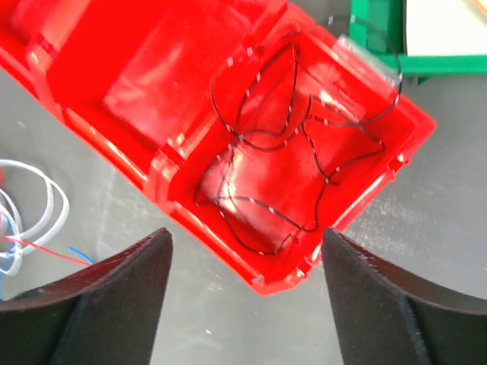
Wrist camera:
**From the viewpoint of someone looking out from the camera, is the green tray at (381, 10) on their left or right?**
right

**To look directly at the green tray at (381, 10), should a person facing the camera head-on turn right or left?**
left

